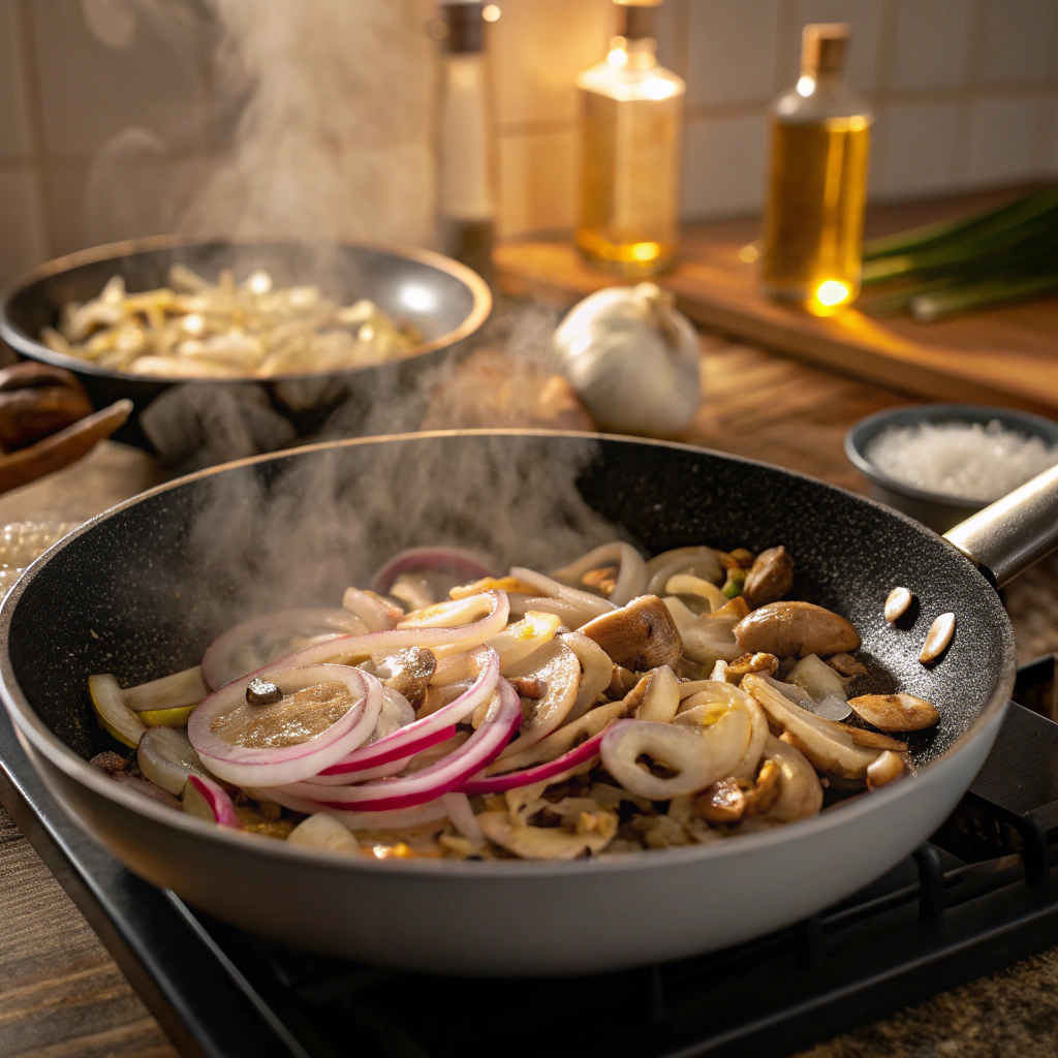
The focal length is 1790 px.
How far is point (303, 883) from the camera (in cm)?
41.6
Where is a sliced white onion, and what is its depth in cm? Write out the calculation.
Pixel: (287, 755)
Edge pixels: (198, 753), (380, 703)
Size in pixels = sqrt((380 - 198)^2 + (753 - 703)^2) = 189 px
Real size: about 5.2 cm
Distance from the camera = focal length * real size / size in pixels = 1790 * 5.2 / 189 = 49.2 cm
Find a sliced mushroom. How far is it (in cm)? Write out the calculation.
Pixel: (550, 836)
Edge pixels: (485, 835), (616, 833)
Size in pixels = sqrt((616 - 485)^2 + (835 - 833)^2) = 131 px
Real size: about 3.5 cm
Distance from the camera = focal length * real size / size in pixels = 1790 * 3.5 / 131 = 47.8 cm
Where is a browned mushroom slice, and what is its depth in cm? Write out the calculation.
Pixel: (796, 630)
Edge pixels: (735, 628), (858, 634)
Size in pixels = sqrt((858 - 735)^2 + (634 - 628)^2) = 123 px
Real size: about 4.0 cm
Distance from the camera = focal length * real size / size in pixels = 1790 * 4.0 / 123 = 58.2 cm
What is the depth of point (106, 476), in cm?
79.5
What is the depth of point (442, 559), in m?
0.649
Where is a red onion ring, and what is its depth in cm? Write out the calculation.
Pixel: (431, 775)
Edge pixels: (320, 806), (520, 723)
Size in pixels = sqrt((520 - 320)^2 + (806 - 723)^2) = 217 px
Real size: about 5.8 cm
Distance from the camera = focal length * real size / size in pixels = 1790 * 5.8 / 217 = 47.8 cm
